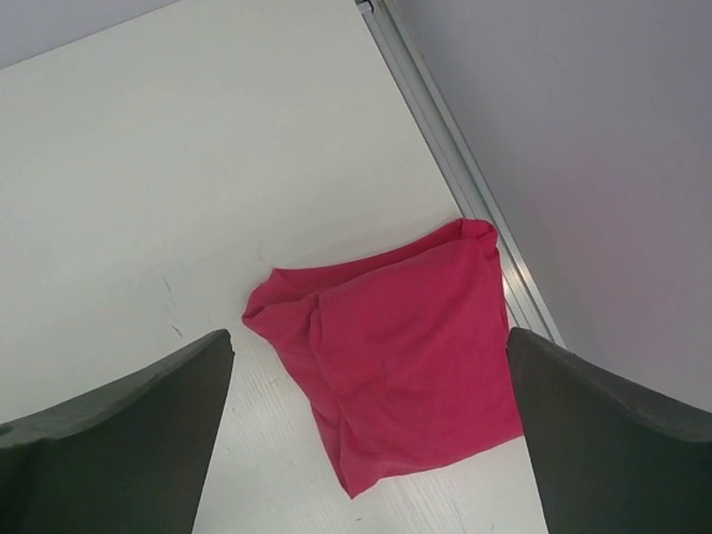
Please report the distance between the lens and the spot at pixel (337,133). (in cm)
~47.9 centimetres
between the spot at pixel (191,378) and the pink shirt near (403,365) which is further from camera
the pink shirt near (403,365)
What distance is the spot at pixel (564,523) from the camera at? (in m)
~0.104 metres
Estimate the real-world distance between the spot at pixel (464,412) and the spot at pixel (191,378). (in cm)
~34.0 centimetres
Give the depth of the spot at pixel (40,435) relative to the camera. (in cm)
~7.1 centimetres
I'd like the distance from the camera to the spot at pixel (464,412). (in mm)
~413 millimetres
